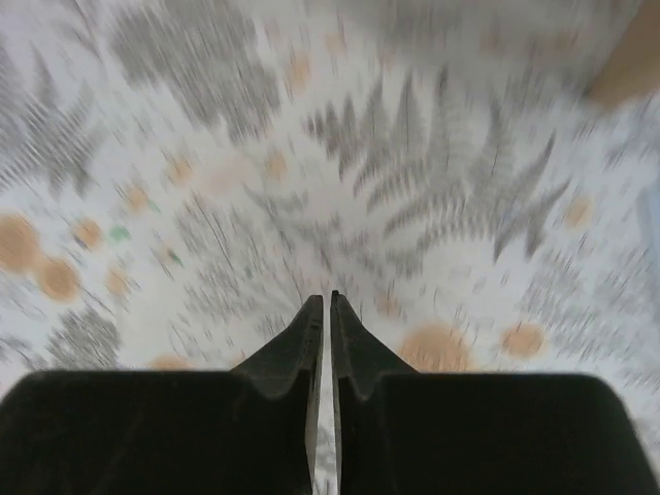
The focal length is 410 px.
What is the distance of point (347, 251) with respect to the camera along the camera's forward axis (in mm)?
249

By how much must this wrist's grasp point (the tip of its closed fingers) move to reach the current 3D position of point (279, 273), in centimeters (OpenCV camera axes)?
(-3.0, -0.6, 10.6)

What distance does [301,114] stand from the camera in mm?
245

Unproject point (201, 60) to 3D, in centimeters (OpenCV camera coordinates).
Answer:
(-8.0, -11.9, 24.9)

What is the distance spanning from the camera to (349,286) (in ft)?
0.82

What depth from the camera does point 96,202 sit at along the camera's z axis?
0.871 ft

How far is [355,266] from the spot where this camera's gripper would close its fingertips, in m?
0.10

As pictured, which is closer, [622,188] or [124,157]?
[622,188]

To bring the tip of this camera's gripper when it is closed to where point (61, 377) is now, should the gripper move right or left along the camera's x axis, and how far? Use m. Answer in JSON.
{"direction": "left", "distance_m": 0.021}

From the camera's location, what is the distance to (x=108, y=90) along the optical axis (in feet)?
0.84

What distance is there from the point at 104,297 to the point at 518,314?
10.47 inches

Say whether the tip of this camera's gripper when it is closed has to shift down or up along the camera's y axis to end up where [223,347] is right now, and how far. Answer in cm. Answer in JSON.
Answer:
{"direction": "down", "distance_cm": 4.3}

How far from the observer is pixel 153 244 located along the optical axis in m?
0.26

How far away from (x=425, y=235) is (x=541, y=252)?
0.07 m

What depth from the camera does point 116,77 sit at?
25.6cm

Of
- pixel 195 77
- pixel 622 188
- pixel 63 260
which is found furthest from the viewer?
pixel 63 260

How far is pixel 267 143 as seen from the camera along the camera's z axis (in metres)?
0.25

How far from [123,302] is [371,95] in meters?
0.21

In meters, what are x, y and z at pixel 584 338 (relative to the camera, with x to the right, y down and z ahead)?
(0.150, 0.051, 0.237)

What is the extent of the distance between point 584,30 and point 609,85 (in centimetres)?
4.2

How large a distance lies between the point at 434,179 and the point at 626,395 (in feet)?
0.56

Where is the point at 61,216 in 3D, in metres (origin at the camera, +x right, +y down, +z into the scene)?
(-0.181, -0.024, 0.269)

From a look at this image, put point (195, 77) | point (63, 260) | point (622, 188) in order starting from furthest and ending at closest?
point (63, 260)
point (195, 77)
point (622, 188)

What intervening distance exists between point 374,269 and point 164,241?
5.38 inches

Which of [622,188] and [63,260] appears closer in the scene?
[622,188]

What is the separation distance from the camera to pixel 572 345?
0.24m
